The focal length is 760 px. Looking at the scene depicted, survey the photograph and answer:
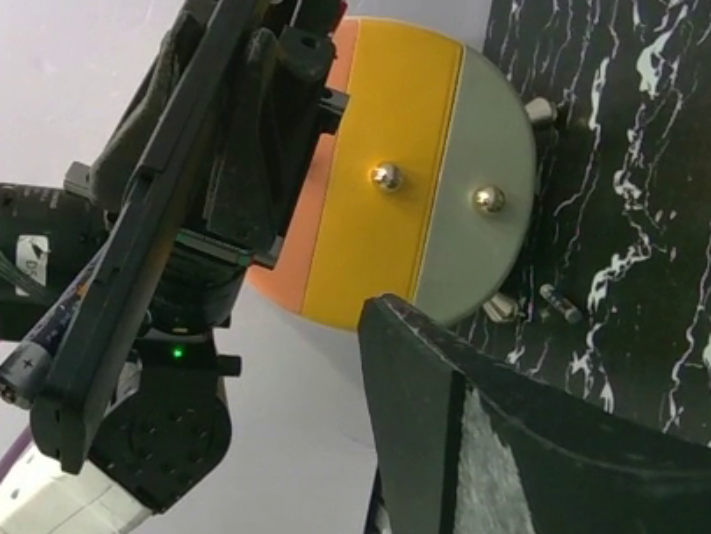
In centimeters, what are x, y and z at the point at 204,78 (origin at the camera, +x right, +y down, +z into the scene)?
(-3.6, -4.6, 17.8)

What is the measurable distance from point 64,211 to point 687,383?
13.53 inches

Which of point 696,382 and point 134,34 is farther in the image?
point 134,34

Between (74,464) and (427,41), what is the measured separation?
477mm

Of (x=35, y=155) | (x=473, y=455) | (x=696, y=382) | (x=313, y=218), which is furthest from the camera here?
(x=35, y=155)

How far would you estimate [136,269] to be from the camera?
0.143m

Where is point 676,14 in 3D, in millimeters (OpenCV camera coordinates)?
(199, -160, 513)

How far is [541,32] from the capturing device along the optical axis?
0.672m

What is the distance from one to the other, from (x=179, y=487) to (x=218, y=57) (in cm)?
24.3

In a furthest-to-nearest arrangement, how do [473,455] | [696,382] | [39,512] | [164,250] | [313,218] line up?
[313,218] → [696,382] → [39,512] → [164,250] → [473,455]

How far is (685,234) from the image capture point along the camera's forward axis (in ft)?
1.553

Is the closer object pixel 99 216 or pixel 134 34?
pixel 99 216

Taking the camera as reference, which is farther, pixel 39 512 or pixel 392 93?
pixel 392 93

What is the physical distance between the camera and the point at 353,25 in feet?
1.801

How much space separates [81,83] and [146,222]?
590 mm

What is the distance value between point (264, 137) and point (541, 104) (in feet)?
1.403

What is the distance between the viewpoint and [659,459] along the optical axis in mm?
73

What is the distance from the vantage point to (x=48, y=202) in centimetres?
31.4

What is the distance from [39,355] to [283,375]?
632mm

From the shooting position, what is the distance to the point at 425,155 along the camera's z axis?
565mm

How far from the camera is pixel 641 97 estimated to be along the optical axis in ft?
1.745

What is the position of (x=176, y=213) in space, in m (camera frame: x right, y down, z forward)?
(-0.039, -0.012, 0.163)

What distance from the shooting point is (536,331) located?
0.600 metres
